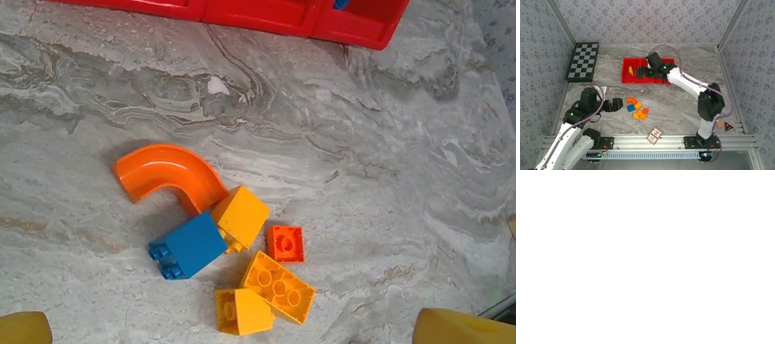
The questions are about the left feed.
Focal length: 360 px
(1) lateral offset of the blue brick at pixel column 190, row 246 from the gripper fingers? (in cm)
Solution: The left/right gap between the gripper fingers and the blue brick at pixel column 190, row 246 measures 2.6 centimeters left.
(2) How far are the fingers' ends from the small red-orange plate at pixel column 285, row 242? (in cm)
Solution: The small red-orange plate at pixel column 285, row 242 is located 22.9 centimeters from the end effector's fingertips.
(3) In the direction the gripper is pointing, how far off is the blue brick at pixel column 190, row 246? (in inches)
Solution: In the gripper's forward direction, the gap from the tips to the blue brick at pixel column 190, row 246 measures 5.4 inches.
